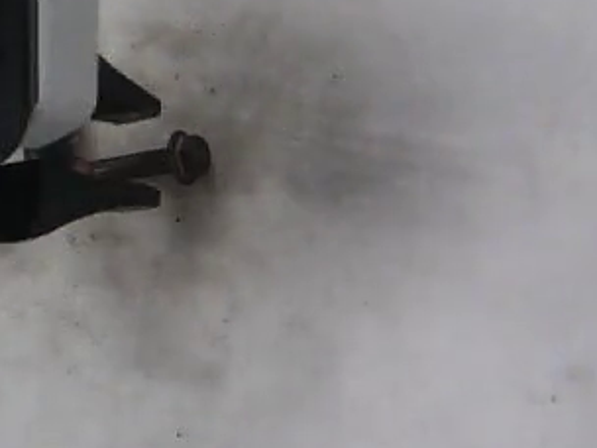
For this image, determine the depth of the spot at (142, 42). Tell me briefly. Answer: 37.8 cm from the camera.
If I'm looking through this camera, how far away is the spot at (434, 140)? Answer in a sentence. Answer: That's 33.5 cm.
Estimate the camera's range to the spot at (368, 329). Tell me briefly. Answer: 33.0 cm or so.
